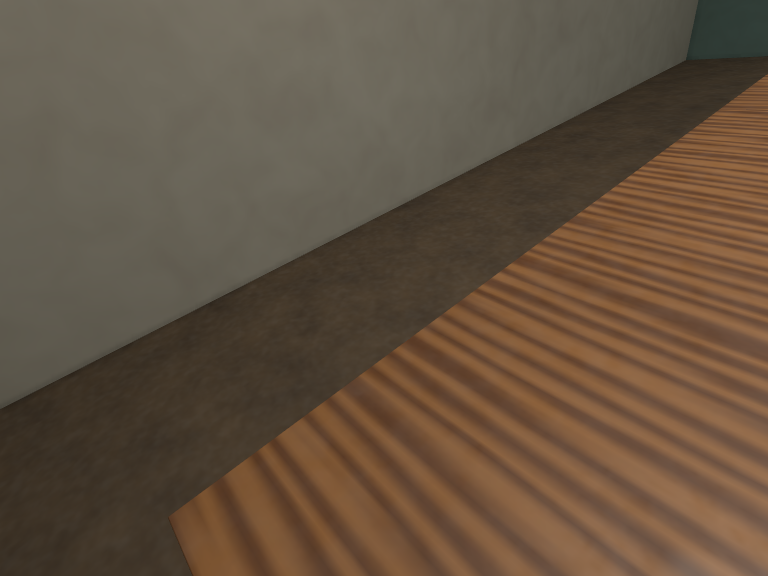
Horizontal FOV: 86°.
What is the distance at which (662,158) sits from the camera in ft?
3.961

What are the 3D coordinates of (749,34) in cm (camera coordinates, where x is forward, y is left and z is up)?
(583.7, -515.5, 357.5)

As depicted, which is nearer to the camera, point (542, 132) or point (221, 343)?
point (221, 343)

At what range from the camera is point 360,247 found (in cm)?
292.6

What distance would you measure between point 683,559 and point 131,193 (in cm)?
249.0

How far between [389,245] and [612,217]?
6.504ft

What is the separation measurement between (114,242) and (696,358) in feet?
8.089

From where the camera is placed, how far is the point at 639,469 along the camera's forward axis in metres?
0.471

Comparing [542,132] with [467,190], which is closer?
[467,190]

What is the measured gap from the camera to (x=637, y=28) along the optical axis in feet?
16.837

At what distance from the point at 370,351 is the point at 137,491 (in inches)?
42.08

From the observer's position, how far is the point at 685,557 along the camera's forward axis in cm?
39.5

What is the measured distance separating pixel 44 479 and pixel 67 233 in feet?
3.657

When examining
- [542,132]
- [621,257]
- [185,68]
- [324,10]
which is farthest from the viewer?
[542,132]

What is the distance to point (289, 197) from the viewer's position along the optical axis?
2.753m

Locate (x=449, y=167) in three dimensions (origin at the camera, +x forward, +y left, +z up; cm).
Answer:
(369.2, -58.4, 107.5)

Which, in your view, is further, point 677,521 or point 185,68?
point 185,68

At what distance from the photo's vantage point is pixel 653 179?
1.099 meters

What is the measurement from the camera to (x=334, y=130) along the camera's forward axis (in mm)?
2813

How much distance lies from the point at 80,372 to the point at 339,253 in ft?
5.378

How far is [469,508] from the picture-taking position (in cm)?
46.5

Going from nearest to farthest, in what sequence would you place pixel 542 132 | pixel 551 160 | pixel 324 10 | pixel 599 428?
pixel 599 428, pixel 324 10, pixel 551 160, pixel 542 132

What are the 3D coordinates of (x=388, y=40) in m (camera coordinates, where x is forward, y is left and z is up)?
(2.862, -0.031, 1.712)
